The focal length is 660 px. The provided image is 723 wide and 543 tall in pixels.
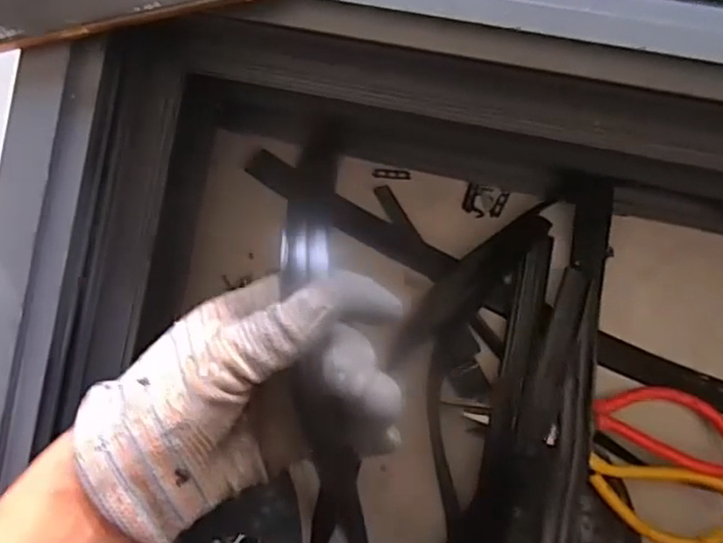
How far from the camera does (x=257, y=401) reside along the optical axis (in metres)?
0.301

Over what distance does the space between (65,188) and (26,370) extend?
91 mm

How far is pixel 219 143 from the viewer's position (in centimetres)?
49.7

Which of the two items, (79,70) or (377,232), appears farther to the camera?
(377,232)

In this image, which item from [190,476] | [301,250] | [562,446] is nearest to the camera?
[190,476]

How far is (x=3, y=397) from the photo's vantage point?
0.967 feet

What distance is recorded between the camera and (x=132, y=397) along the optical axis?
0.263 m

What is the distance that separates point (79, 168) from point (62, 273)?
50 mm

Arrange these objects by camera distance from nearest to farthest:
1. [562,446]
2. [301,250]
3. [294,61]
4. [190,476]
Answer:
[190,476], [301,250], [294,61], [562,446]

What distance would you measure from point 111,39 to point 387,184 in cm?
26.4

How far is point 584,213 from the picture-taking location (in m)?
0.490

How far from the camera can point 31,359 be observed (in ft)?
1.004

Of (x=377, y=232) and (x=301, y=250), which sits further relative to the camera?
(x=377, y=232)

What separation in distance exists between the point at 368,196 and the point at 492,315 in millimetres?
128

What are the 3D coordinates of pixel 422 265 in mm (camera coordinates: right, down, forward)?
(44, -7, 514)

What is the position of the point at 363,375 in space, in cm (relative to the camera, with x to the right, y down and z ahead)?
(-0.1, 4.0, 26.9)

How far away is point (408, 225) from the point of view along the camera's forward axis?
510 mm

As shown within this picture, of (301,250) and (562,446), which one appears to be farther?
(562,446)

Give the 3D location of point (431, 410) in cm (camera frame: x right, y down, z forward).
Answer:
(4.8, 10.0, 51.2)

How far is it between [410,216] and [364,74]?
158 millimetres

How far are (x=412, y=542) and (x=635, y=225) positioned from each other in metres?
0.289

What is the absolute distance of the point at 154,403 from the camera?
0.258 metres

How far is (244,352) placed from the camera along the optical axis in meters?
0.265
